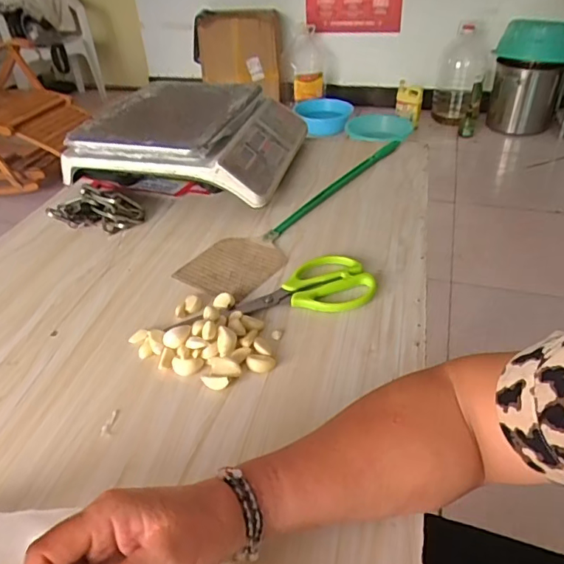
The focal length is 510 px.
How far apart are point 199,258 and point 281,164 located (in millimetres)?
255

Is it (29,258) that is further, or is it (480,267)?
(480,267)

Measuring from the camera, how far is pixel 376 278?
0.610 meters

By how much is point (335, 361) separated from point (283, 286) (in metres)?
0.124

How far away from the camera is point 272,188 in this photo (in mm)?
775

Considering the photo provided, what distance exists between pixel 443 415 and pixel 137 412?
0.271m

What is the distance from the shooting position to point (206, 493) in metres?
0.308

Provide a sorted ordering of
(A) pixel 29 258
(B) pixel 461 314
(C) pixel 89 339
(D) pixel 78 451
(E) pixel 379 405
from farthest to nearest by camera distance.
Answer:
(B) pixel 461 314
(A) pixel 29 258
(C) pixel 89 339
(D) pixel 78 451
(E) pixel 379 405

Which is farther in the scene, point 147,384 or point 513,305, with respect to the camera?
point 513,305

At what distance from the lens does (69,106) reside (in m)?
2.365

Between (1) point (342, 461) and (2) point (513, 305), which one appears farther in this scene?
(2) point (513, 305)

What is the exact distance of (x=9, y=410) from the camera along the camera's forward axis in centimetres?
47.0

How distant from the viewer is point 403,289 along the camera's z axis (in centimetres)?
60.1

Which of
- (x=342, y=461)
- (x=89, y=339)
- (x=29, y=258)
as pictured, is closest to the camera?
(x=342, y=461)

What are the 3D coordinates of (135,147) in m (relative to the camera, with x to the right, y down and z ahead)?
(-0.208, -0.192, 0.719)

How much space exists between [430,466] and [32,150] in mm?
2407

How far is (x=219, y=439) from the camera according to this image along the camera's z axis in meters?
0.440

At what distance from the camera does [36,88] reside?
2459mm

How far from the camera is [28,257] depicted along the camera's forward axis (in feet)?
2.179

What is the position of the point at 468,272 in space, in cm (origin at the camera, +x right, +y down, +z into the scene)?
(67.8, -3.4, 184.0)

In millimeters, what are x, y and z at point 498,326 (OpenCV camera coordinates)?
(739, 152, 1725)

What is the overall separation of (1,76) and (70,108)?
38.3 cm

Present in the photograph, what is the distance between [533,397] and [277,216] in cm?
48.8
